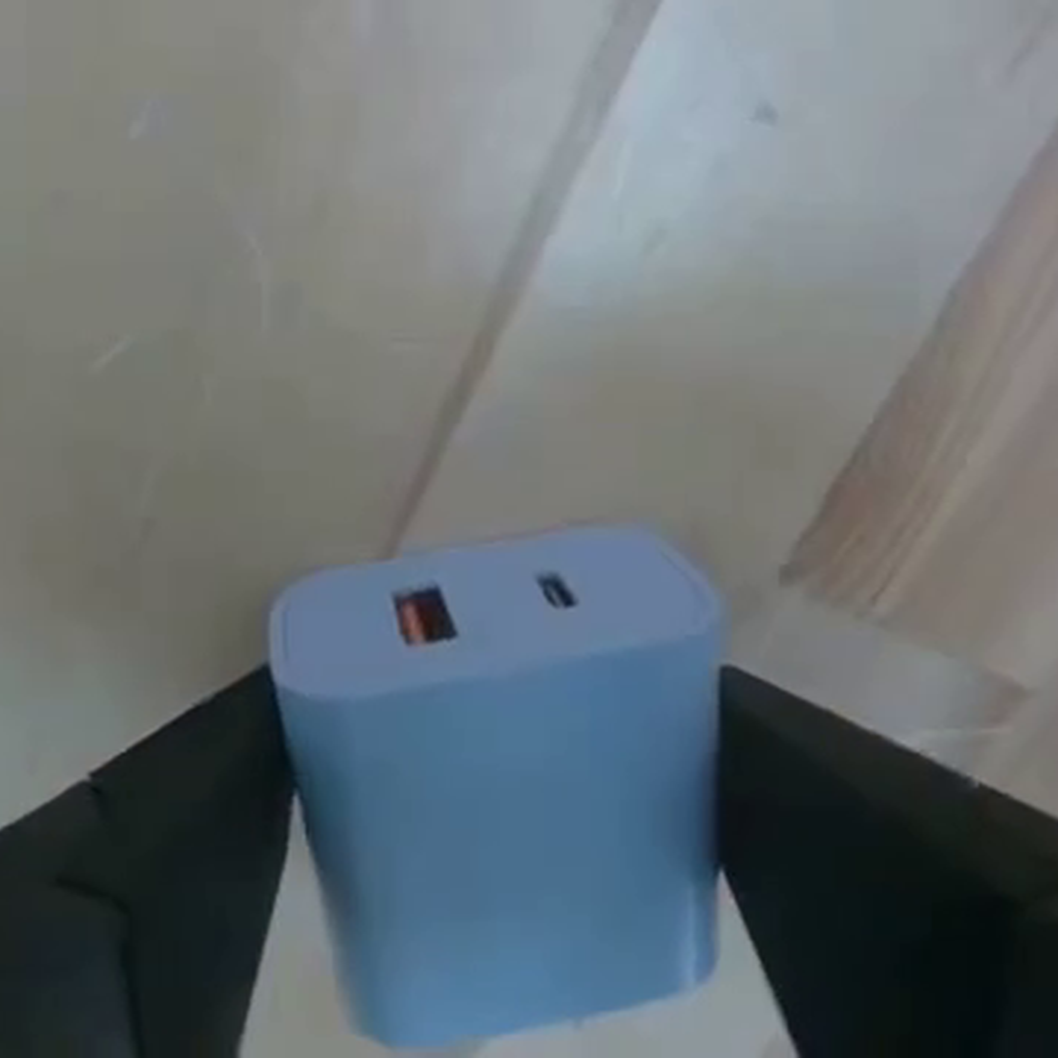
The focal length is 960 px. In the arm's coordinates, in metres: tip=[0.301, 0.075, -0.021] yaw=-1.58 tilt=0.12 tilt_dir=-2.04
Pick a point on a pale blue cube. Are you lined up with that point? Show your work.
Pale blue cube: at (498, 771)
Spot straight below the gripper: (495, 697)
Error right in the picture ≈ -0.006 m
Error up in the picture ≈ 0.011 m (as if seen from straight overhead; perspective puts the point's pixel below the landing spot)
Picture right, in the arm's axes = (cos(yaw), sin(yaw)) = (cos(-1.58), sin(-1.58)) = (-0.009, -1.000)
Picture up, in the arm's axes = (-sin(yaw), cos(yaw)) = (1.000, -0.009)
Move = error right × picture right + error up × picture up = -0.006 × (-0.009, -1.000) + 0.011 × (1.000, -0.009) = (0.011, 0.006) m
Target = tip + move = (0.301, 0.075) + (0.011, 0.006) = (0.312, 0.081) m
Length of the move = √(0.011² + 0.006²) = 0.013 m
Lined up (within 0.02 m)? 0.013 < 0.02, so yes
